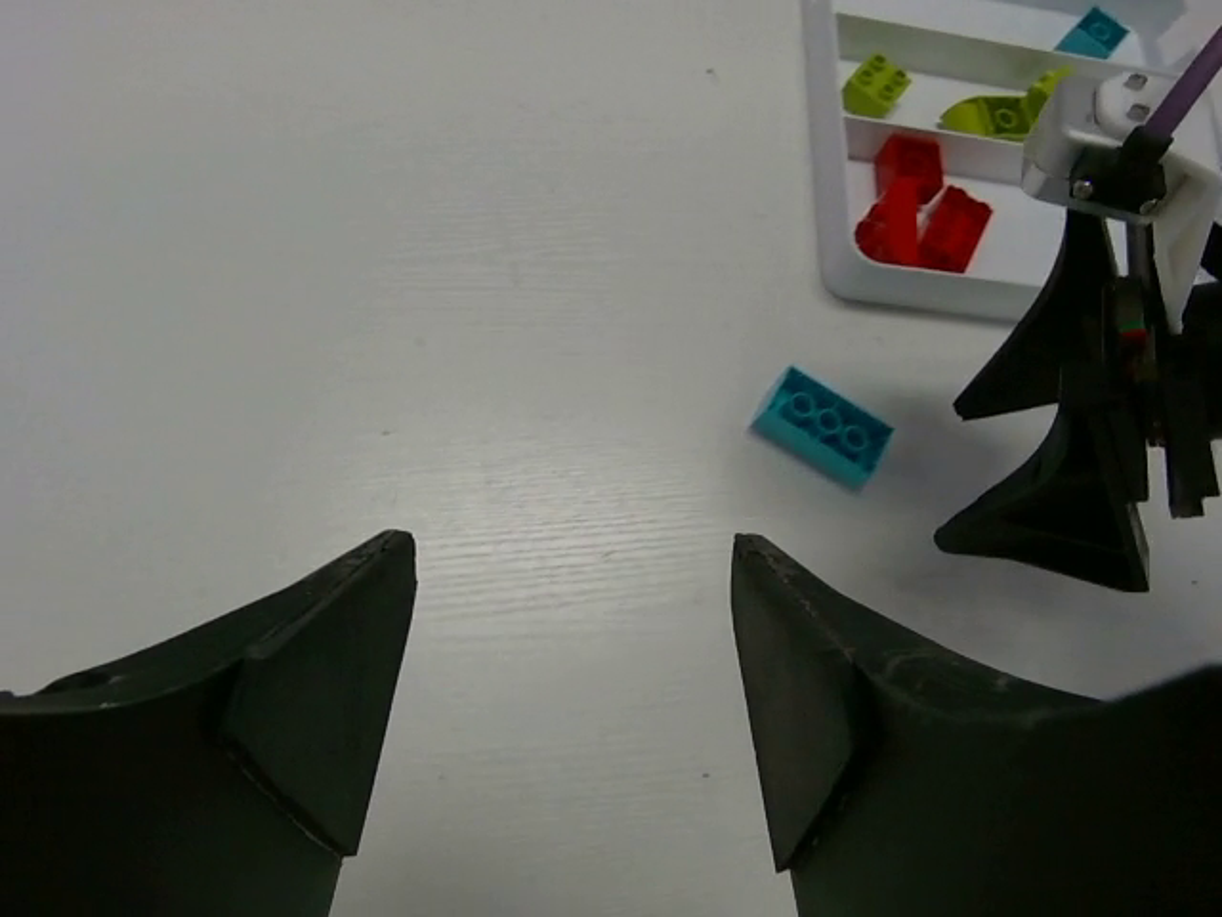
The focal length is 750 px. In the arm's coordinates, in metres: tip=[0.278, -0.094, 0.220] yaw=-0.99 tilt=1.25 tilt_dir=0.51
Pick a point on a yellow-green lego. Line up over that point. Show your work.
Yellow-green lego: pixel (875, 85)
Spot straight below the gripper: (503, 660)
Gap right in the image ≈ 0.211 m
Gap up in the image ≈ 0.346 m
Image right, in the arm's axes = (cos(yaw), sin(yaw)) = (cos(-0.99), sin(-0.99)) = (0.549, -0.836)
Image up, in the arm's axes = (-sin(yaw), cos(yaw)) = (0.836, 0.549)
Move = gap right × image right + gap up × image up = 0.211 × (0.549, -0.836) + 0.346 × (0.836, 0.549) = (0.405, 0.014) m
Goal = tip + move = (0.278, -0.094) + (0.405, 0.014) = (0.683, -0.080) m
Length of the move = √(0.405² + 0.014²) = 0.405 m
Lined up to begin with (within 0.02 m)? 0.405 ≥ 0.02, so no
